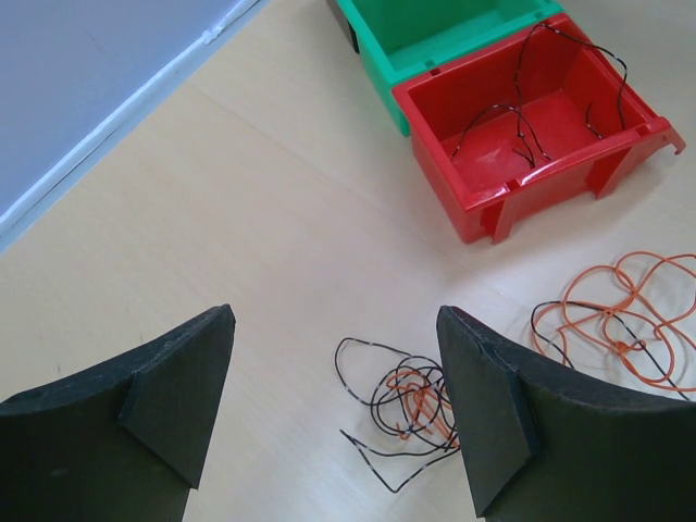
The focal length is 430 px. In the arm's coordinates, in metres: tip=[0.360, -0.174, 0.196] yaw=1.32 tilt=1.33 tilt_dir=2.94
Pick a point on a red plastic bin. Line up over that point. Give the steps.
Red plastic bin: at (581, 91)
Spot straight below the gripper: (396, 390)
Error right in the picture ≈ 0.168 m
Error up in the picture ≈ 0.225 m
Picture right, in the arm's axes = (cos(yaw), sin(yaw)) = (cos(1.32), sin(1.32)) = (0.248, 0.969)
Picture up, in the arm's axes = (-sin(yaw), cos(yaw)) = (-0.969, 0.248)
Move = error right × picture right + error up × picture up = 0.168 × (0.248, 0.969) + 0.225 × (-0.969, 0.248) = (-0.176, 0.219) m
Target = tip + move = (0.360, -0.174) + (-0.176, 0.219) = (0.184, 0.045) m
Length of the move = √((-0.176)² + 0.219²) = 0.281 m
Lined up to begin with (within 0.02 m)? 0.281 ≥ 0.02, so no
